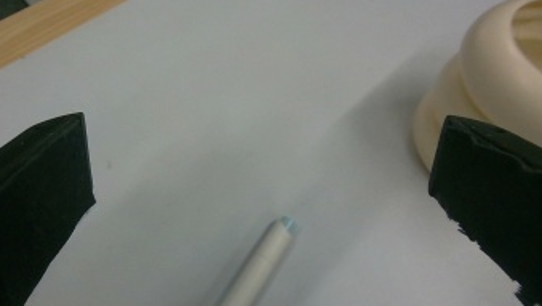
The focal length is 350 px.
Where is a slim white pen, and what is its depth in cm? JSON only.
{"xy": [256, 261], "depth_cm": 20.0}
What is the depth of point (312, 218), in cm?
21.9
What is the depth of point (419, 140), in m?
0.232
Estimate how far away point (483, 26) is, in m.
0.180
